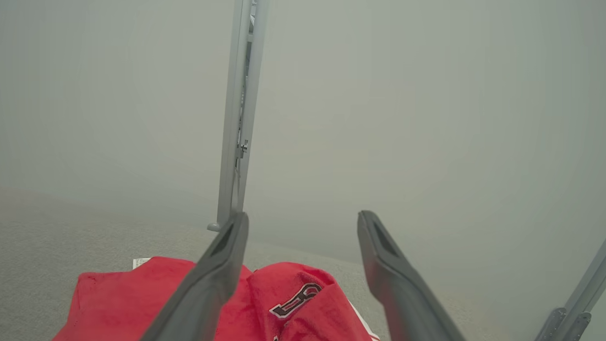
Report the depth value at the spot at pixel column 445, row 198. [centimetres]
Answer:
Looks like 70.0 centimetres.
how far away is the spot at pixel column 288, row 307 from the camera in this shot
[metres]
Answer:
The spot at pixel column 288, row 307 sits about 0.247 metres away.
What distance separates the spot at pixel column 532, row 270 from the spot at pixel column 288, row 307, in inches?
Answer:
Roughly 31.4 inches.
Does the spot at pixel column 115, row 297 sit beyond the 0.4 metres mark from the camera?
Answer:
No.
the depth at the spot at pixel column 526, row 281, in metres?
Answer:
About 0.715 metres from the camera.
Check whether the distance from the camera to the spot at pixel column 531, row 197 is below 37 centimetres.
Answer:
No.
